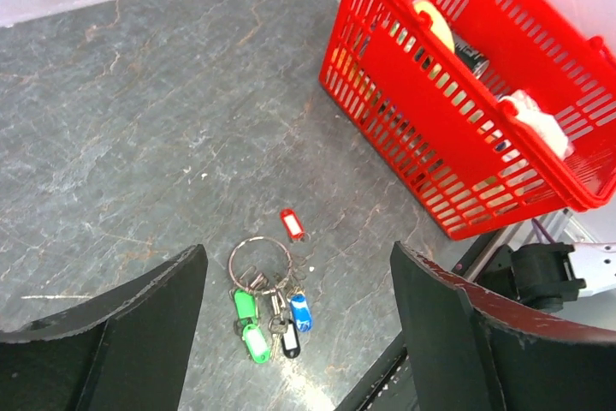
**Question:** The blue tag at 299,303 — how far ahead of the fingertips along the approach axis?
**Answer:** 13.1 centimeters along the approach axis.

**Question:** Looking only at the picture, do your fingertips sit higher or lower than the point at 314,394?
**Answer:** The fingertips are higher in the picture.

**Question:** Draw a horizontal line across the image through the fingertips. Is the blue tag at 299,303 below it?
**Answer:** Yes.

